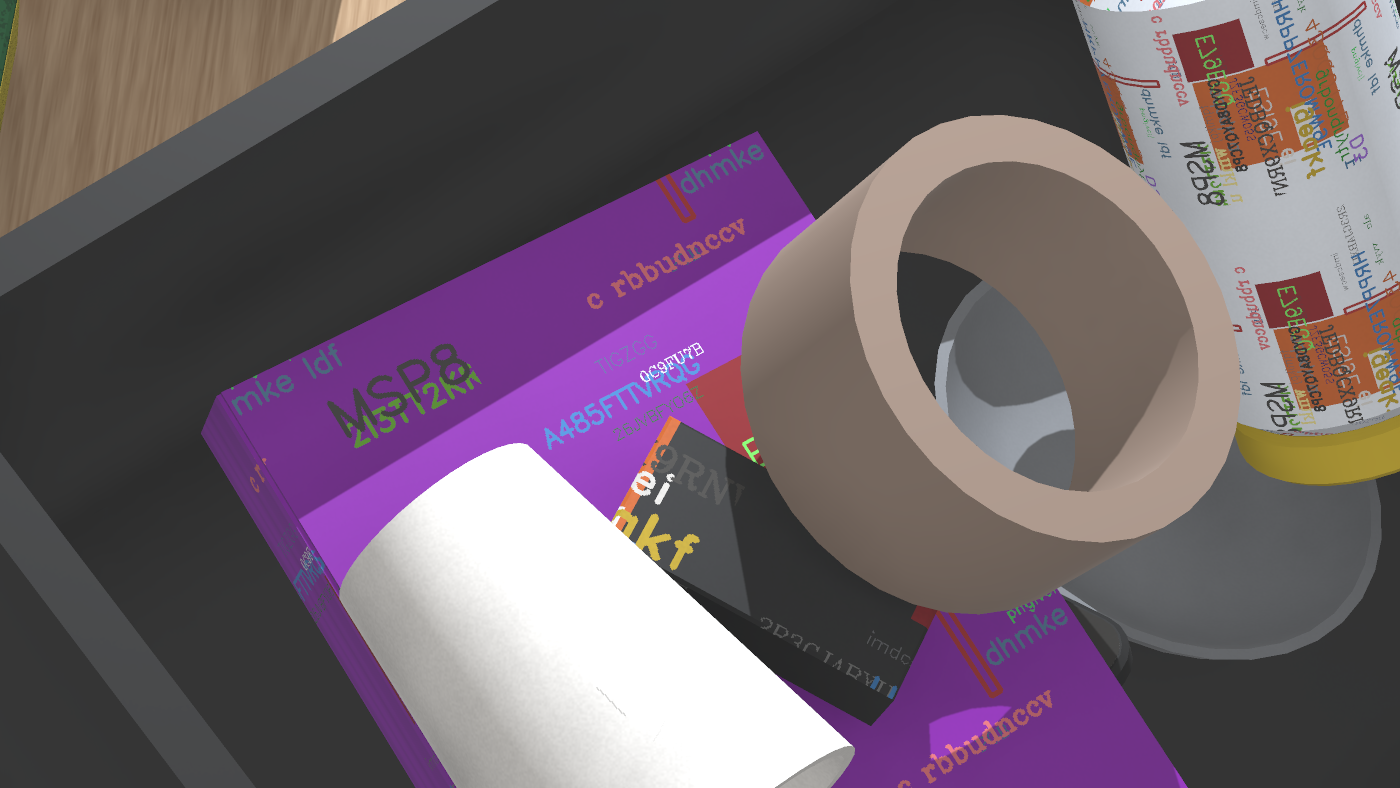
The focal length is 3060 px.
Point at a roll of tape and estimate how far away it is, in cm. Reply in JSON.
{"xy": [1087, 306], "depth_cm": 69.3}
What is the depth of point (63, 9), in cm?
81.8
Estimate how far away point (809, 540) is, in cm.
66.7
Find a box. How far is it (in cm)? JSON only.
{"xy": [768, 574], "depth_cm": 66.2}
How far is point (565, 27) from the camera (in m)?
0.696
